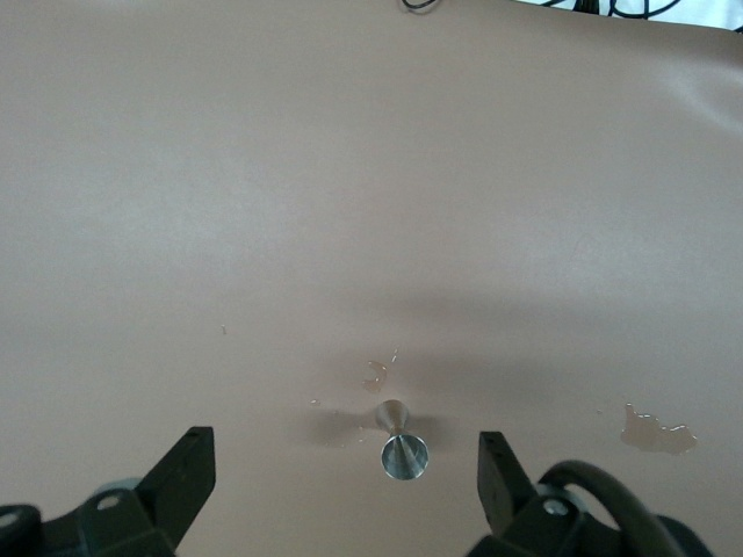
[request] Determine whether the jigger located at x=401, y=441 is positioned to the right of the gripper in the frame. Yes or no?
[reply] yes
[request] How far forward is the jigger located at x=401, y=441, measured from the fingertips along where the gripper points? Round it. Spell it out.
[reply] twenty-nine centimetres
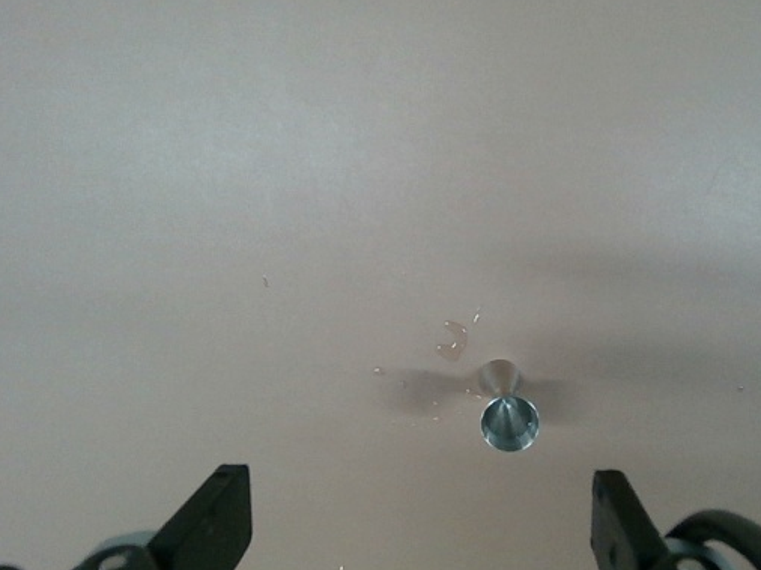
[request] Determine whether the metal jigger located at x=509, y=420 is positioned to the right of the gripper in the frame. Yes or no?
[reply] yes
[request] How far forward is the metal jigger located at x=509, y=420, measured from the fingertips along where the gripper points? Round it. Spell it out.
[reply] thirty-two centimetres
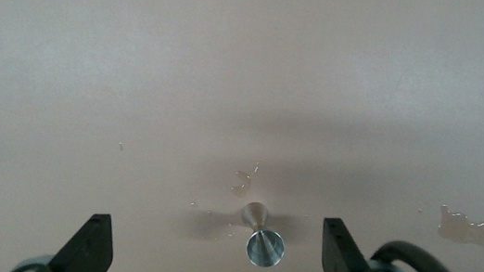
[request] Determine whether the jigger located at x=265, y=244 is positioned to the right of the gripper in the frame. Yes or no?
[reply] yes
[request] How far forward is the jigger located at x=265, y=244, measured from the fingertips along where the gripper points? Round it. Spell it out.
[reply] twenty-nine centimetres
